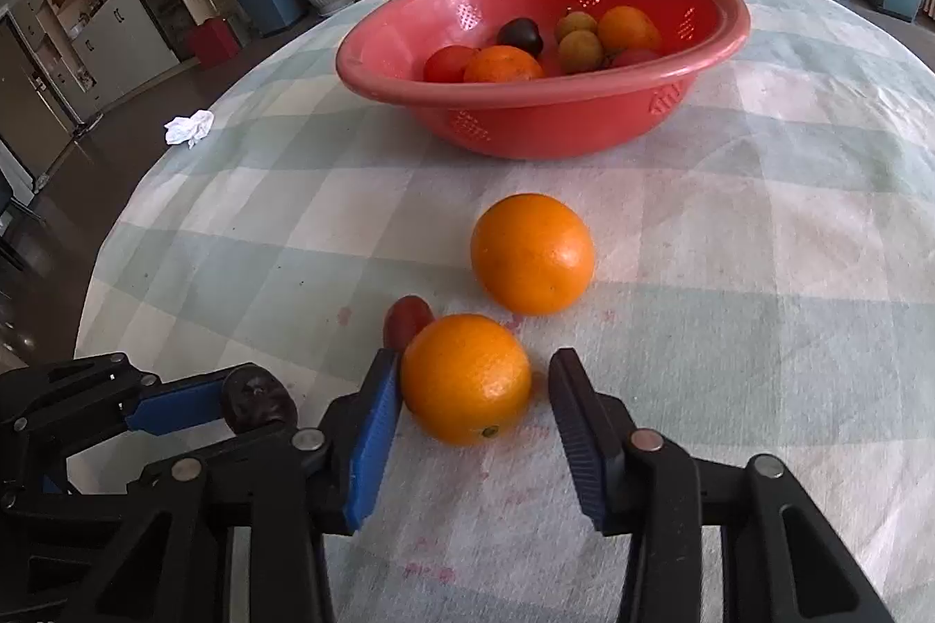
Is the large orange at (465, 370) small enough across to fit a 0.77 inches opening? Return JSON.
Answer:
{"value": false}
From this vantage point, how far off is the large orange at (465, 370)? (Unit: inches) Roughly is fine. Return JSON.
Answer:
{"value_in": 4}
Estimate the distance that separates the large orange at (465, 370) and the green-white checked cloth at (809, 285). (Unit: inches) Roughly is fine. Return JSON.
Answer:
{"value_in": 5}
How far away does the green-white checked cloth sit from the point where this was shot? (Unit: inches) Roughly is fine. Return JSON.
Answer:
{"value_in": 5}
